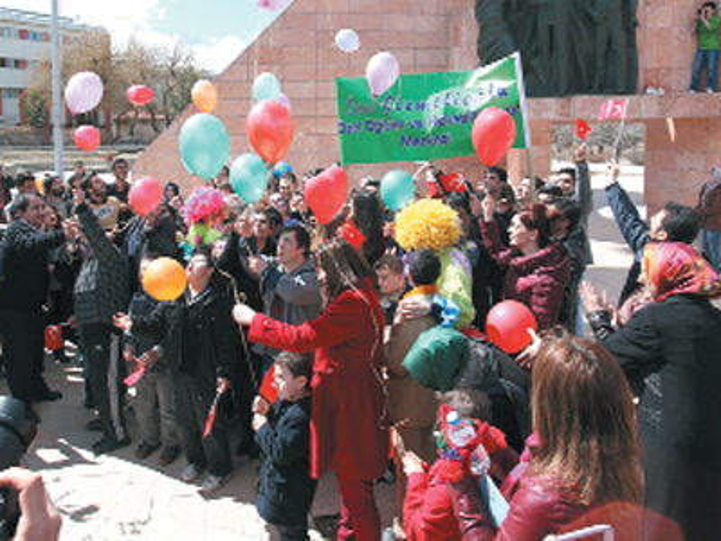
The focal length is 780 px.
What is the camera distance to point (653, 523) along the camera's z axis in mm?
3012

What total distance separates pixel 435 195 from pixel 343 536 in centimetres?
427

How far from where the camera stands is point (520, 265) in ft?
16.2

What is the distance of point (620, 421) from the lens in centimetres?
227

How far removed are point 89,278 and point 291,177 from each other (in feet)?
12.7

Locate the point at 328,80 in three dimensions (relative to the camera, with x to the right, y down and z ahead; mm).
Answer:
(-583, -3452, 14130)

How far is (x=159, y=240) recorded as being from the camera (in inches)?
225

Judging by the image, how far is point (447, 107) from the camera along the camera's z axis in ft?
26.8

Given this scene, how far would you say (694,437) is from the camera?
9.81ft

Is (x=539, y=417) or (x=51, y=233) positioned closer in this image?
(x=539, y=417)

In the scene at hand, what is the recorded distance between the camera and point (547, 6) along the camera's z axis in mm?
12951

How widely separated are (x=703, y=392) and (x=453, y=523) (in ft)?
3.45

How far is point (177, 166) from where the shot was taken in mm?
13954

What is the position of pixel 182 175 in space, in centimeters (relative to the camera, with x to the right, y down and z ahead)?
(-326, -174, 1403)

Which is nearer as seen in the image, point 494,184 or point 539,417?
point 539,417

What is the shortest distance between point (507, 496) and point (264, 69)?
40.3 feet

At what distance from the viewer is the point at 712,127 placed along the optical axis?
14.5 meters

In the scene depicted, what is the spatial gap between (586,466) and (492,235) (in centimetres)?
372

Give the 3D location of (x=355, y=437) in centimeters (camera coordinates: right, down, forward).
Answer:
(-2, 79, 371)

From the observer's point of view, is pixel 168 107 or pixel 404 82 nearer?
pixel 404 82

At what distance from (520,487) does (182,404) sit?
10.2ft

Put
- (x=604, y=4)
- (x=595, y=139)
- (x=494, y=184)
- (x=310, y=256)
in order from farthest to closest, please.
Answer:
(x=595, y=139) → (x=604, y=4) → (x=494, y=184) → (x=310, y=256)

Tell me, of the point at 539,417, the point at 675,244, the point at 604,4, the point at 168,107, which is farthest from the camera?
the point at 168,107
